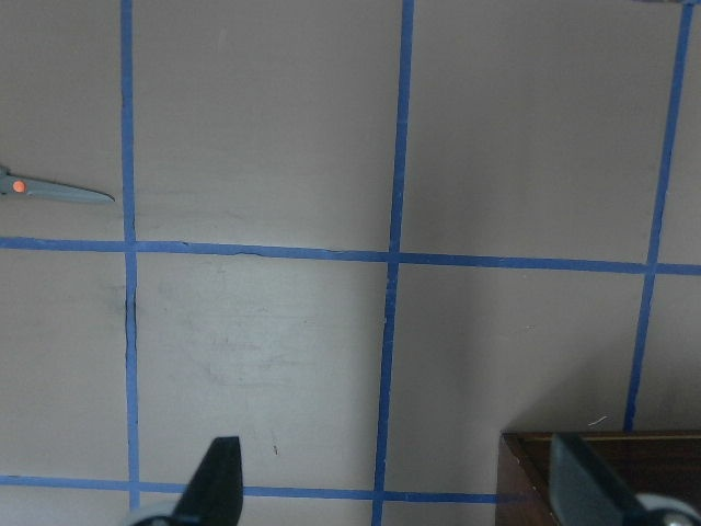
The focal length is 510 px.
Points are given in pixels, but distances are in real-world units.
The distance of the spot at x=662, y=264 from the spot at x=333, y=335 is about 31.6 centimeters.
The distance of the spot at x=338, y=59 from the spot at x=259, y=400 is about 32.4 centimeters.
The distance of the spot at x=595, y=81 from the spot at x=460, y=246 is about 18.7 centimeters.
The distance from the camera to the spot at x=259, y=400 is 48.9 centimeters.
